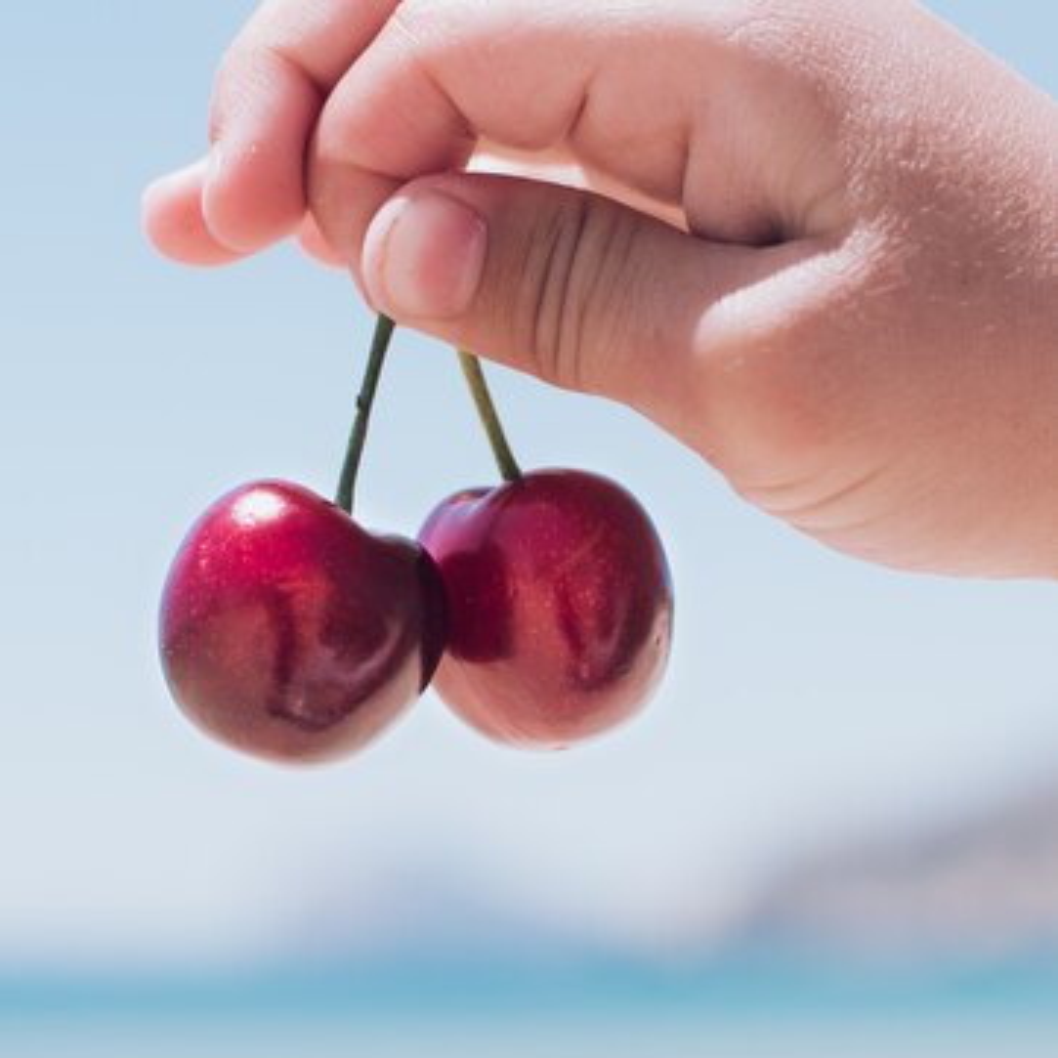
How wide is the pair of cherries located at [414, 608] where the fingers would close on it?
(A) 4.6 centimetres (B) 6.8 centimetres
A
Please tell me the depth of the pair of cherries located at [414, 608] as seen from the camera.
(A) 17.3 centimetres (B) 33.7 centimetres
B
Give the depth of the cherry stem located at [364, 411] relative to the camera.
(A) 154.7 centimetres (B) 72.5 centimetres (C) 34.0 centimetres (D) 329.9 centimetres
C
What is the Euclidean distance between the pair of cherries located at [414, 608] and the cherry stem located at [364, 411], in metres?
0.019 metres
